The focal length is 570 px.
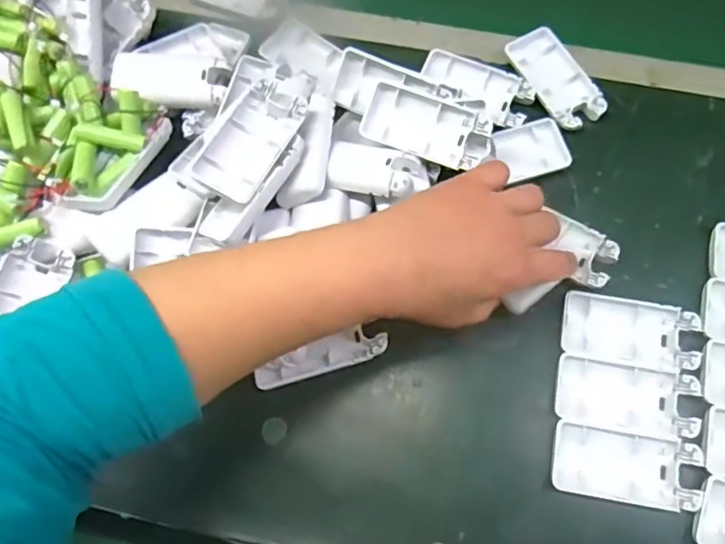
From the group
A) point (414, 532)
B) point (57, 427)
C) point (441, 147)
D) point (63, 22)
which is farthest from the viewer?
point (63, 22)

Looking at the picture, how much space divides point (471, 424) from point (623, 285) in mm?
153

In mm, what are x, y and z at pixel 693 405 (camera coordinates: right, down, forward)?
(224, 91, 373)

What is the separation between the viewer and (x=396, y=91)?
0.432 m

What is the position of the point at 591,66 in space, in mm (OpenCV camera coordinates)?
(196, -176, 474)

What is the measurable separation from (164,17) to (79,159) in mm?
141

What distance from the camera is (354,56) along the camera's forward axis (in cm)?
45.5

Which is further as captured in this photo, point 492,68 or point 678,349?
point 492,68

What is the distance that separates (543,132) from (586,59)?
8.9 cm

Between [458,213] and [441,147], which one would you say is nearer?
[458,213]

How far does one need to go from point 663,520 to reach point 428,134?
1.028 ft

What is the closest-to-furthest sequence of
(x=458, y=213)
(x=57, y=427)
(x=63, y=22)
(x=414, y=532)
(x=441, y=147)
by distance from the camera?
(x=57, y=427) → (x=458, y=213) → (x=414, y=532) → (x=441, y=147) → (x=63, y=22)

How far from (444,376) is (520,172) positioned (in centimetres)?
17.3

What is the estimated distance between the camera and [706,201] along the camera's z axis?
0.428m

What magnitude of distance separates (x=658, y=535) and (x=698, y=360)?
0.391 ft

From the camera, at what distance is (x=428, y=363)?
1.361ft

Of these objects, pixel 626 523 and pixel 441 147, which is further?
pixel 441 147

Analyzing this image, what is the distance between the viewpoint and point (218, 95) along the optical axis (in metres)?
0.470

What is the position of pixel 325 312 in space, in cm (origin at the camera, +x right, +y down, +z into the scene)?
(-2.0, 2.2, 31.4)

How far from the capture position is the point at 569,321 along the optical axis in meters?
0.402

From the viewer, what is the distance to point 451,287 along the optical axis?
333 mm

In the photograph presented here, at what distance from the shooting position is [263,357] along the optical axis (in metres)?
0.318

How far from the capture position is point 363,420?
413 mm
